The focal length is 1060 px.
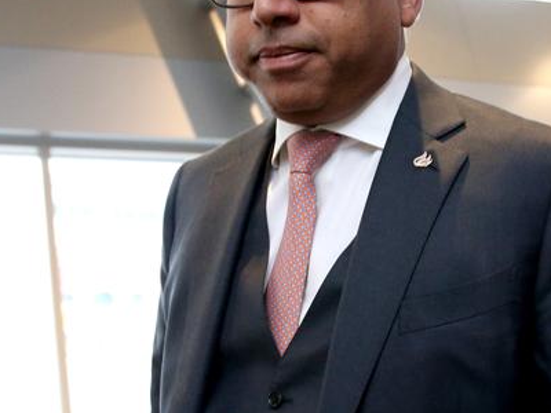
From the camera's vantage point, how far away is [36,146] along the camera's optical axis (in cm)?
709

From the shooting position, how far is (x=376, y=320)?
1214 millimetres

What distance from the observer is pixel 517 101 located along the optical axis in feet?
26.9

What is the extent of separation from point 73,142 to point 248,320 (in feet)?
19.6

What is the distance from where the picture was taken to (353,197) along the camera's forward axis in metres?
1.38

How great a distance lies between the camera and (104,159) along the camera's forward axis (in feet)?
23.8

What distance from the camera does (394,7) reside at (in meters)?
1.36

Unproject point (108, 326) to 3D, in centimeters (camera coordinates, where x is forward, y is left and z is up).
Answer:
(729, 115, -83)

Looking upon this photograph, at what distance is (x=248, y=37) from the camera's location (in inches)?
52.6

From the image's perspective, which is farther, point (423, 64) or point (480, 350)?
point (423, 64)

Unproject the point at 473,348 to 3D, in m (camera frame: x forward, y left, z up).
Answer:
(1.20, -0.22, -0.16)

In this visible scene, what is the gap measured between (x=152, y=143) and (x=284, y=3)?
20.1 feet

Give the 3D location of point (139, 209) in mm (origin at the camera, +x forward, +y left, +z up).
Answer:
(7430, 952, -24)

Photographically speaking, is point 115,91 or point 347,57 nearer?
point 347,57

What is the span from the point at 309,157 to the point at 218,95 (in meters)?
5.91

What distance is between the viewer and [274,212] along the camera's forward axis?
4.80 ft

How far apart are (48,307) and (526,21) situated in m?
4.39

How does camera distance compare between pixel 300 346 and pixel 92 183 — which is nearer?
pixel 300 346

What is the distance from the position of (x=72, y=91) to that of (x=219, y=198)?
565 centimetres

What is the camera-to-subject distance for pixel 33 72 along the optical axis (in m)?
6.90

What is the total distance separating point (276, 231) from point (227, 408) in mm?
249
